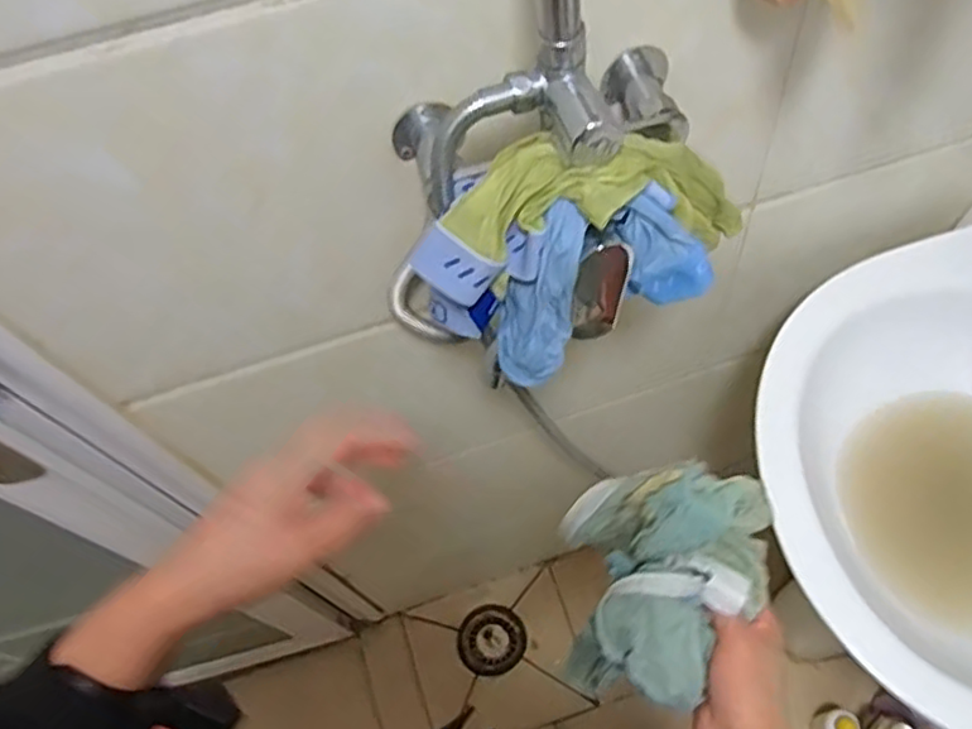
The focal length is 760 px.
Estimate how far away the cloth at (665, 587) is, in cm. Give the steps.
Opposite edges: (685, 462), (684, 712)
Actual size ≈ 16.5 cm
Size in pixels = √((685 − 684)² + (712 − 462)²) = 250 px
Depth = focal length × actual size / size in pixels = 760 × 16.5 / 250 = 50.2 cm
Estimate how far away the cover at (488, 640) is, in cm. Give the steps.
Opposite edges: (492, 603), (492, 678)
Actual size ≈ 14.9 cm
Size in pixels = 678 − 603 = 75 px
Depth = focal length × actual size / size in pixels = 760 × 14.9 / 75 = 151.0 cm
